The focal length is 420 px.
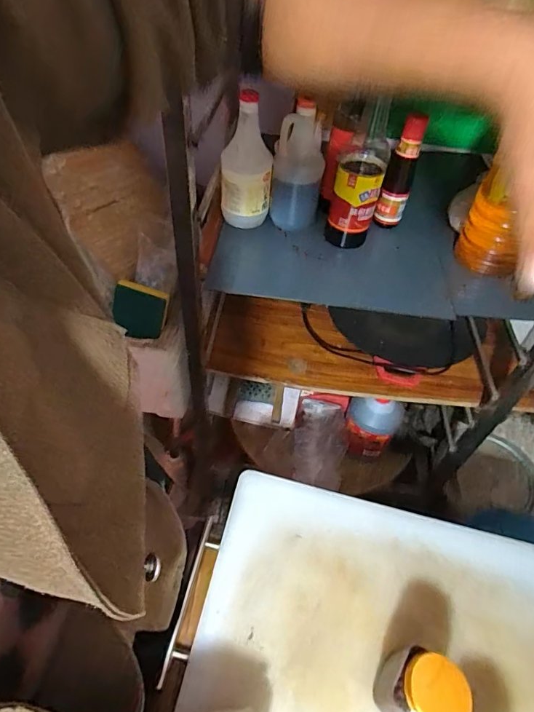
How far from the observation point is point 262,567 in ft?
1.97

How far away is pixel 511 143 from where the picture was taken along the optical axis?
0.24m

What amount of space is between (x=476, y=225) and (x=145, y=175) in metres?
0.74

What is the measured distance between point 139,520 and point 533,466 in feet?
4.05

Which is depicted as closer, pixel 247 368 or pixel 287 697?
pixel 287 697

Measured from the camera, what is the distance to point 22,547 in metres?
0.18

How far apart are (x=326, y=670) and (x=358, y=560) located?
0.14 m

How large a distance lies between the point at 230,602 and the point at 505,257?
0.65 m

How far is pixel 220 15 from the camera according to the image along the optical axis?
10.24 inches

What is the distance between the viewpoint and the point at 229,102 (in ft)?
2.27

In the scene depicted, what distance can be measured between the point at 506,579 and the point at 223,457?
73.3 cm

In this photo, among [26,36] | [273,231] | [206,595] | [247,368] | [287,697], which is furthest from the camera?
[247,368]

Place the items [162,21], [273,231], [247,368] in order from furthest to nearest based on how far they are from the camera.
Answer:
[247,368]
[273,231]
[162,21]

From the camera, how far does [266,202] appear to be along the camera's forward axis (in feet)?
2.37

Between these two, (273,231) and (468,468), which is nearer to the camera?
(273,231)

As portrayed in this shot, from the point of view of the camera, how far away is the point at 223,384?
99.3 cm

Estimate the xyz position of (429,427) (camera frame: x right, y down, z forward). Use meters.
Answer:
(0.436, 0.190, 1.142)

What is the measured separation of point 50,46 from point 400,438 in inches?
45.11

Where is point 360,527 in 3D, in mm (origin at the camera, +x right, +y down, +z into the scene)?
(138, 252, 638)

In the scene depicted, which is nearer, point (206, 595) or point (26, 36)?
point (26, 36)

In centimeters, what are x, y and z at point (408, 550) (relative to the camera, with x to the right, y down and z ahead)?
(20.4, 27.8, 62.4)

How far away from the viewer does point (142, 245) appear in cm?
77.9

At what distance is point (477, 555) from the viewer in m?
0.62
